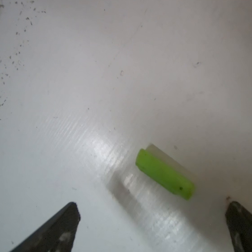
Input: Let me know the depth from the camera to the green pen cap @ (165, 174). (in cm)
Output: ~9.7 centimeters
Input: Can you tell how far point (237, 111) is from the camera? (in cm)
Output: ~8.3 centimeters
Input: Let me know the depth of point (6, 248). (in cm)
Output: ~17.0 centimeters
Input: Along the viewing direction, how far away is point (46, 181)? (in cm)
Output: ~14.6 centimeters
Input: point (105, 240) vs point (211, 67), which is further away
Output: Point (105, 240)
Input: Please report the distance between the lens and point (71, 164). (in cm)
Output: ~13.5 centimeters
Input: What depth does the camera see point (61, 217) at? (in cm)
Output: ~8.5 centimeters
